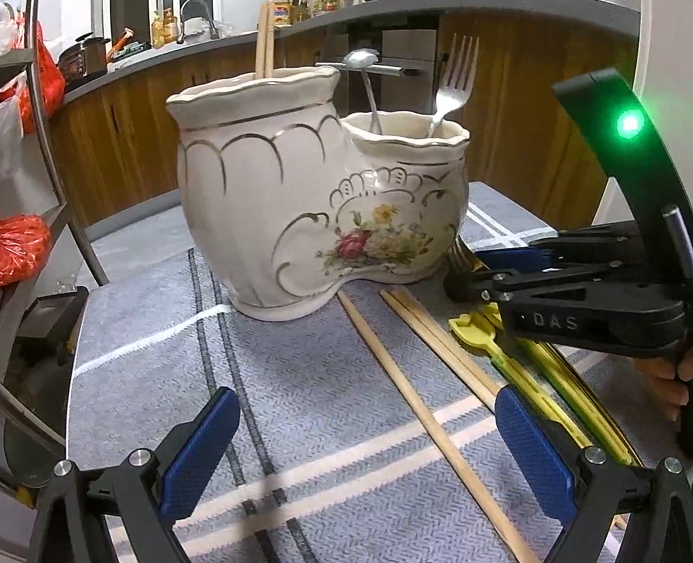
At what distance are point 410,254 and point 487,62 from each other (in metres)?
0.474

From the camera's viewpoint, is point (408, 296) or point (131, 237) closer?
point (408, 296)

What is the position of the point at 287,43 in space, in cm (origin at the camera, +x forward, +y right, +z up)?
(116.7, -29.3, 111.9)

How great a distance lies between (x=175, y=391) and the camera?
15.0 centimetres

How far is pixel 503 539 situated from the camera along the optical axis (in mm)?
88

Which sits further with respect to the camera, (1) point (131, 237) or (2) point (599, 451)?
(1) point (131, 237)

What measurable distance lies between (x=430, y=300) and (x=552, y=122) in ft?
1.278

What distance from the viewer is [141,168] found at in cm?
123.4

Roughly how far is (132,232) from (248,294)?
5.032ft

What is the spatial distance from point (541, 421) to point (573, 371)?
98 mm

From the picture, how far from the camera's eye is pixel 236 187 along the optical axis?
0.124 meters

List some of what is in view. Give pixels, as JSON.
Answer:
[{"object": "grey worktop", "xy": [419, 7]}, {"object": "faucet", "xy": [213, 28]}, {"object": "metal rack", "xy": [40, 112]}]

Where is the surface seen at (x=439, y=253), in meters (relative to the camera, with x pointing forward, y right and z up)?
(0.196, 0.059, 0.018)

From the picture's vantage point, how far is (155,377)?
15.6 centimetres

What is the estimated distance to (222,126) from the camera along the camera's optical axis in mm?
112

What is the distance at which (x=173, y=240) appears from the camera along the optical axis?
4.008 ft

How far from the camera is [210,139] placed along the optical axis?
115 mm
